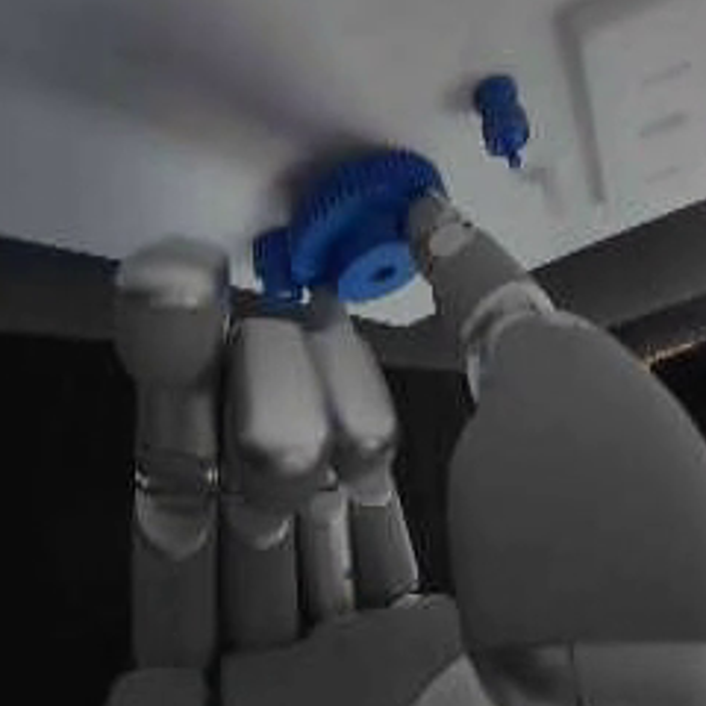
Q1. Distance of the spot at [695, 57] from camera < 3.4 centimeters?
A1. no

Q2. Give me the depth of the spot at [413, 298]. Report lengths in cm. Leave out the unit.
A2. 25.6

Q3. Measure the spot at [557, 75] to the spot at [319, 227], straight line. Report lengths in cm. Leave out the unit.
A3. 8.2

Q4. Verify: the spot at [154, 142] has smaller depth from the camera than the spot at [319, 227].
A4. yes

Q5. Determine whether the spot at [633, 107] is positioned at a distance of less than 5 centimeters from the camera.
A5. no

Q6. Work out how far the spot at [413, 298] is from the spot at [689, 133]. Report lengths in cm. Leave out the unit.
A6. 17.7

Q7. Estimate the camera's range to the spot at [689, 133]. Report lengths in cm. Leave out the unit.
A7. 10.9

